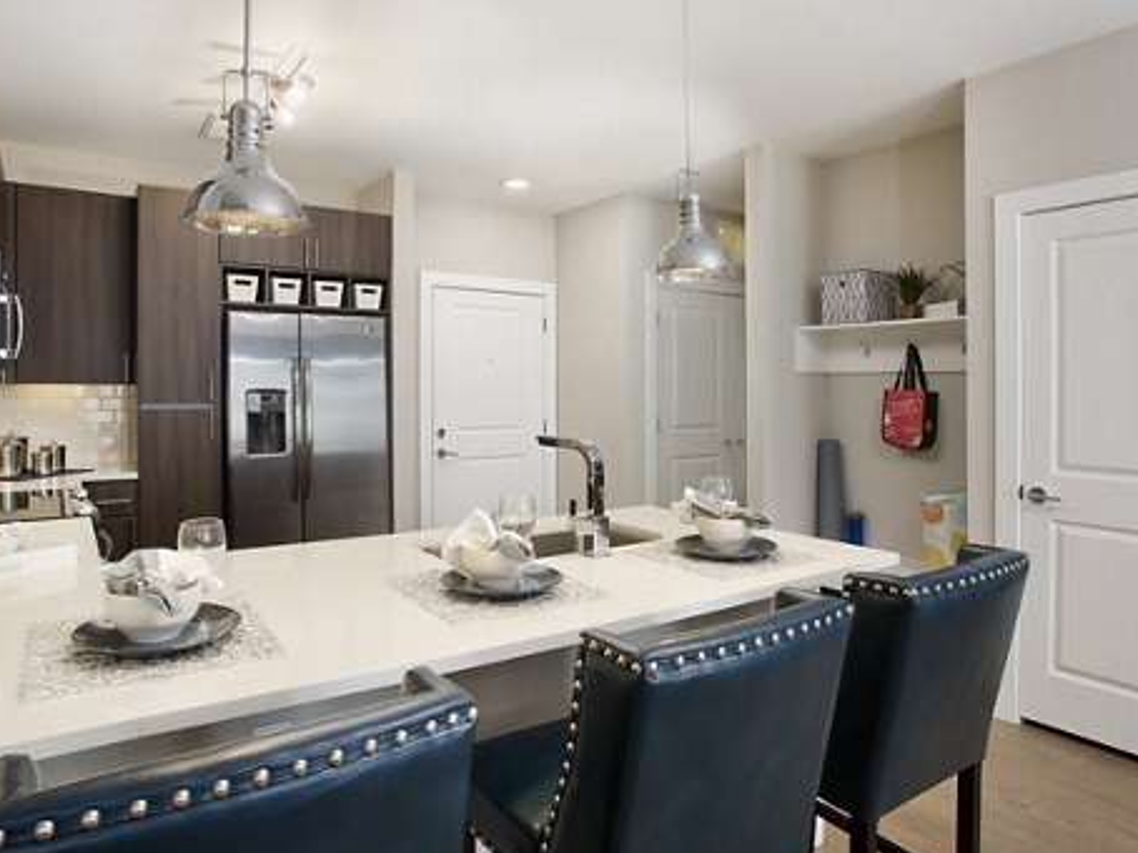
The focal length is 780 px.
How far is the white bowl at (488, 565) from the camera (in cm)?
160.9
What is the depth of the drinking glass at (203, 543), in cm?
153.6
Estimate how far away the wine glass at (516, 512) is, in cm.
192.3
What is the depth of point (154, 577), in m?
1.28
